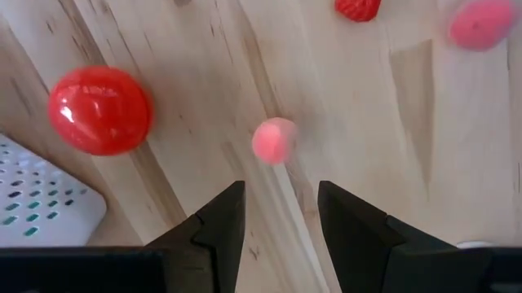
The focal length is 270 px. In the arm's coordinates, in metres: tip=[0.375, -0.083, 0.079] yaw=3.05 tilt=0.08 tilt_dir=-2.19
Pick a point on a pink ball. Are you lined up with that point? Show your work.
Pink ball: pixel (276, 131)
Going straight down, the gripper lands at: (274, 149)
Error right in the image ≈ 0.001 m
Error up in the image ≈ 0.013 m
Image right, in the arm's axes = (cos(yaw), sin(yaw)) = (cos(3.05), sin(3.05)) = (-0.996, 0.091)
Image up, in the arm's axes = (-sin(yaw), cos(yaw)) = (-0.091, -0.996)
Move = error right × image right + error up × image up = 0.001 × (-0.996, 0.091) + 0.013 × (-0.091, -0.996) = (-0.002, -0.013) m
New position = tip + move = (0.375, -0.083) + (-0.002, -0.013) = (0.373, -0.096) m
Distance to move = √((-0.002)² + (-0.013)²) = 0.013 m
Lined up (within 0.02 m)? 0.013 < 0.02, so yes
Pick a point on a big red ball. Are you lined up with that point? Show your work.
Big red ball: pixel (100, 108)
Going straight down, the gripper lands at: (274, 149)
Error right in the image ≈ -0.098 m
Error up in the image ≈ 0.031 m
Image right, in the arm's axes = (cos(yaw), sin(yaw)) = (cos(3.05), sin(3.05)) = (-0.996, 0.091)
Image up, in the arm's axes = (-sin(yaw), cos(yaw)) = (-0.091, -0.996)
Move = error right × image right + error up × image up = -0.098 × (-0.996, 0.091) + 0.031 × (-0.091, -0.996) = (0.095, -0.040) m
New position = tip + move = (0.375, -0.083) + (0.095, -0.040) = (0.470, -0.123) m
Distance to move = √(0.095² + (-0.040)²) = 0.103 m
Lined up (within 0.02 m)? 0.103 ≥ 0.02, so no
